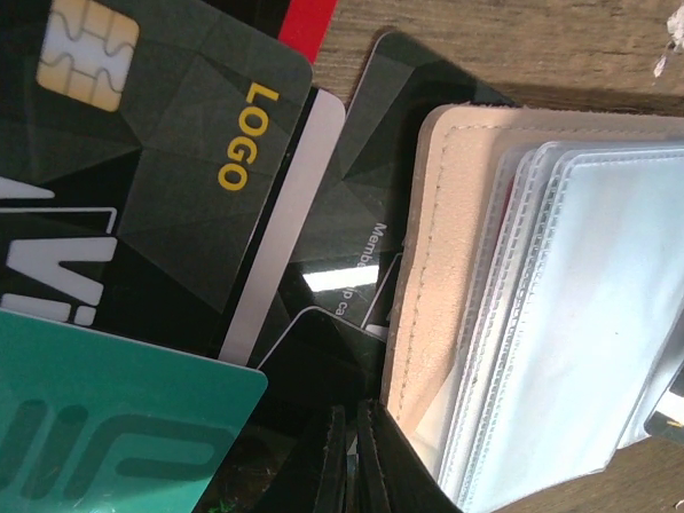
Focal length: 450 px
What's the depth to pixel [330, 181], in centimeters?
7.2 cm
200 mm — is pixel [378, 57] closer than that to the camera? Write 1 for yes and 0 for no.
1
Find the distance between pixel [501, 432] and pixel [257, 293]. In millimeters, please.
65 mm
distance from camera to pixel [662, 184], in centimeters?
8.4 cm
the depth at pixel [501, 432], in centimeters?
9.9 cm
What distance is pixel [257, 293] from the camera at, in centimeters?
7.6 cm
